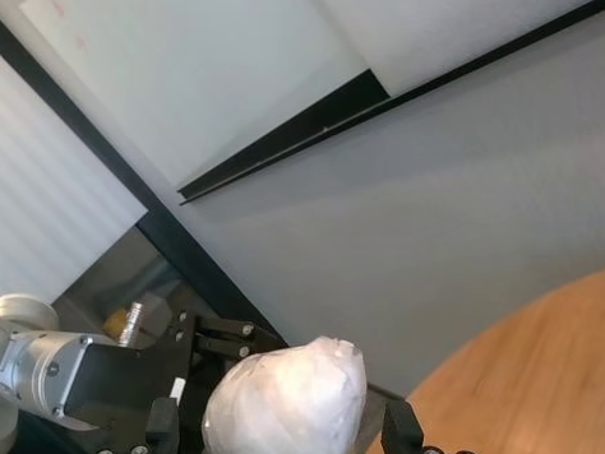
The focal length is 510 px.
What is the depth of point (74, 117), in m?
2.076
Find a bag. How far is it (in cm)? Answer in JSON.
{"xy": [286, 418], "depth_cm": 14.2}
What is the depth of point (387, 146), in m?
0.767
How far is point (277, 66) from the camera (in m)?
0.828
